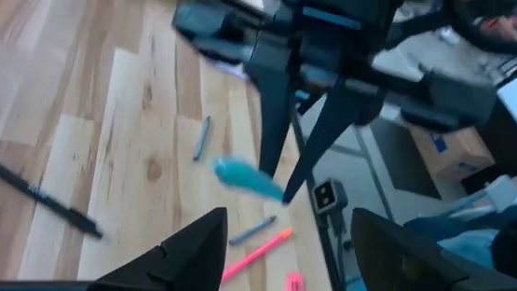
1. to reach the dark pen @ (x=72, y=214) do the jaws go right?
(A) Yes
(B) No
(B)
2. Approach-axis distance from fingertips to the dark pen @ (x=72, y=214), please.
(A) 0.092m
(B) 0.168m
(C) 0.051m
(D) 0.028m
(B)
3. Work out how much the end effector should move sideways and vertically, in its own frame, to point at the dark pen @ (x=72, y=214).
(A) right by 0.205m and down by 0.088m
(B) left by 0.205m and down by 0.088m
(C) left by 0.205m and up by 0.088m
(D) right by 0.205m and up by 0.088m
(B)
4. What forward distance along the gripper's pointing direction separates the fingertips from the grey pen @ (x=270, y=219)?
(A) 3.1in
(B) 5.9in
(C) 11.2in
(C)
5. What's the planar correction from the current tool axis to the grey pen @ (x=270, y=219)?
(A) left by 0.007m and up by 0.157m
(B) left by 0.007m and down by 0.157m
(B)
